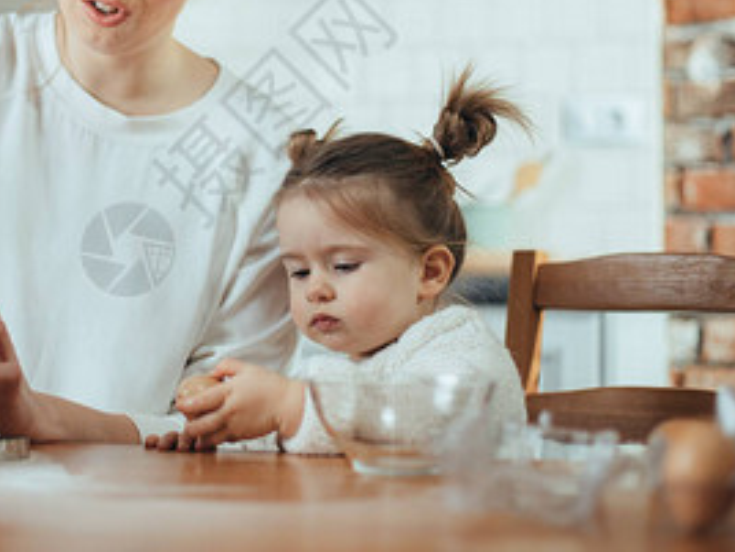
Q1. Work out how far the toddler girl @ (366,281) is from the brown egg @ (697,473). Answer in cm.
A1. 72.1 centimeters

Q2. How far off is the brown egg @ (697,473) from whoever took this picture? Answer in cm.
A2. 127.0 centimeters

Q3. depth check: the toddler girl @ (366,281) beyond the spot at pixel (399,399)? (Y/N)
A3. Y

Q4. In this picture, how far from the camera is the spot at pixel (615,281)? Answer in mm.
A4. 2043 millimeters

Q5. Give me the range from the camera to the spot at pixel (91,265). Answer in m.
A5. 2.067 meters

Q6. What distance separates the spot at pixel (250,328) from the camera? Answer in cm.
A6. 207.4 centimeters

